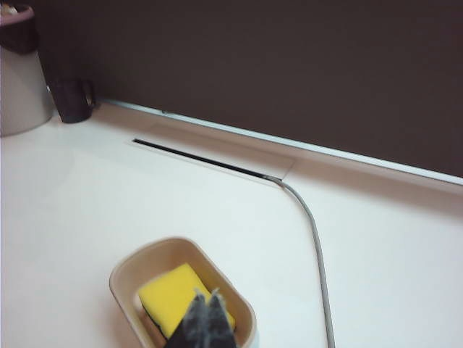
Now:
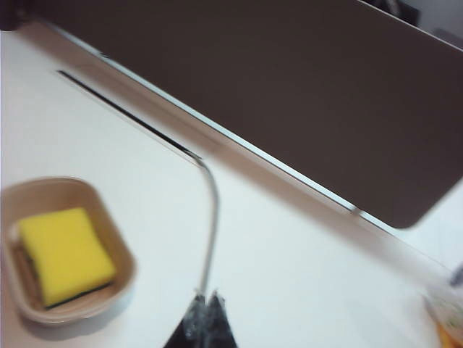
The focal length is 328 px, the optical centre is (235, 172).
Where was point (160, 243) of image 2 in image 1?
[267, 278]
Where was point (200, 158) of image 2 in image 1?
[280, 179]
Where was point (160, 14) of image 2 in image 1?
[201, 58]
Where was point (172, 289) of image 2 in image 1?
[293, 325]
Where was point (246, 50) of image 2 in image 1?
[292, 59]
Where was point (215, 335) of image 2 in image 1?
on the gripper
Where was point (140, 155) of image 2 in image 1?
[223, 194]
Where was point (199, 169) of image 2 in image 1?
[282, 190]
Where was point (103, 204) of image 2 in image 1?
[203, 256]
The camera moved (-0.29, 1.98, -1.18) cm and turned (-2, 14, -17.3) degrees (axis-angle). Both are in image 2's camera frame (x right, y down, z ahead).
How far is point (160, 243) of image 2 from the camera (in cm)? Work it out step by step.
Same point in image 1: (267, 278)
Lens distortion: small
Corrected for the turn = (267, 278) rotated by (2, -14, 17.3) degrees = (156, 260)
Parallax in y = 260 − 243 = 17 px
Pixels from centre = 260 − 172 = 88 px
Depth = (focal length × move down − pixels from centre × move ahead) / parallax = (328 × 1.98 − 88 × (-1.18)) / 17 = (649.44 − (-103.84)) / 17 = 753.28 / 17 = 44.3 cm
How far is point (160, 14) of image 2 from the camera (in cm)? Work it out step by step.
Same point in image 1: (201, 58)
Lens distortion: small
Corrected for the turn = (201, 58) rotated by (2, -14, 17.3) degrees = (157, 22)
Parallax in y = 22 − 14 = 8 px, too small to triangulate
Depth by eye ≈ 66.3 cm
